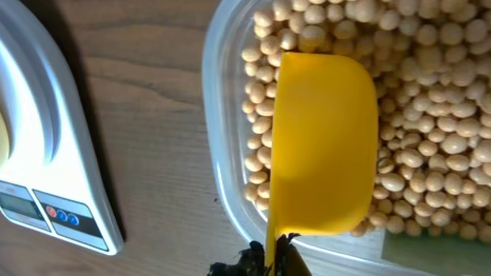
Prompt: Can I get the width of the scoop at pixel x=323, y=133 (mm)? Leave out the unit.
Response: 32

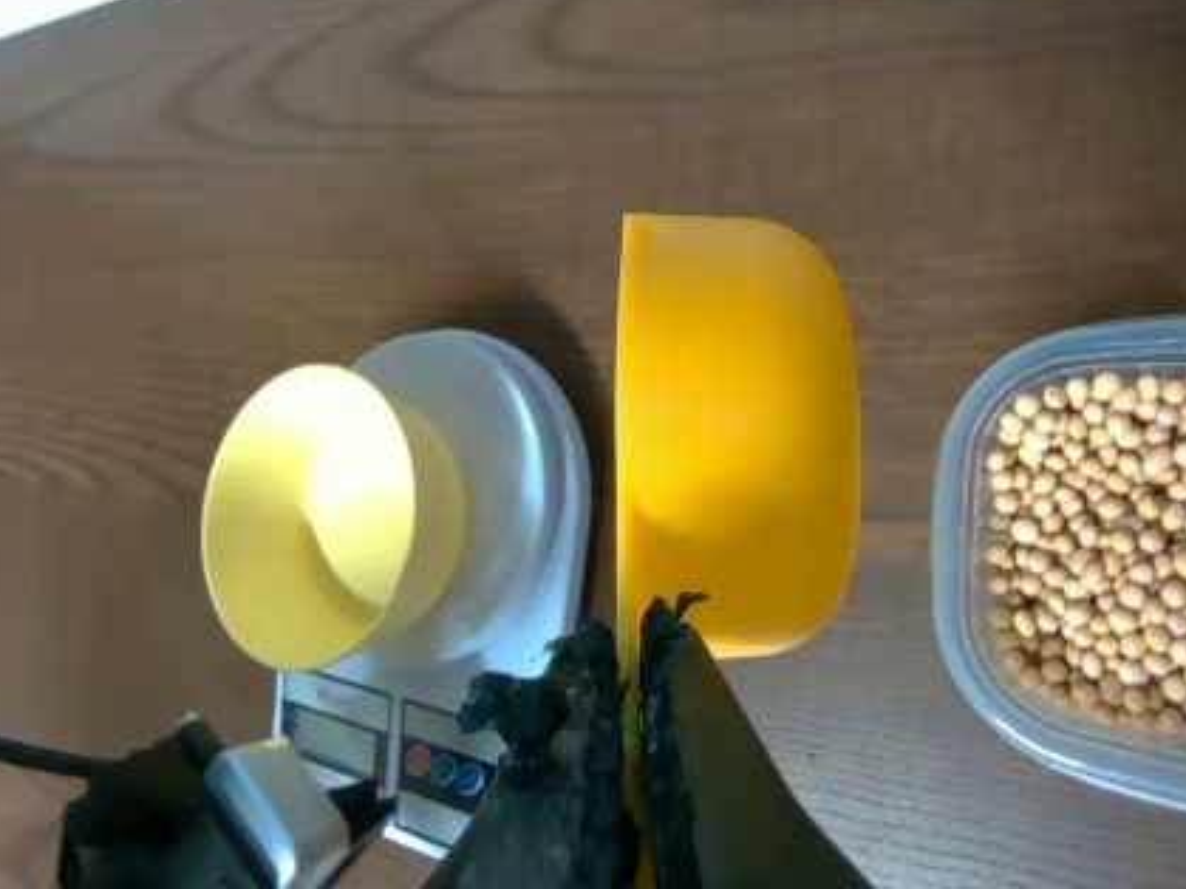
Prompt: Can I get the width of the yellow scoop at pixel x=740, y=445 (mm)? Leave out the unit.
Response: 30

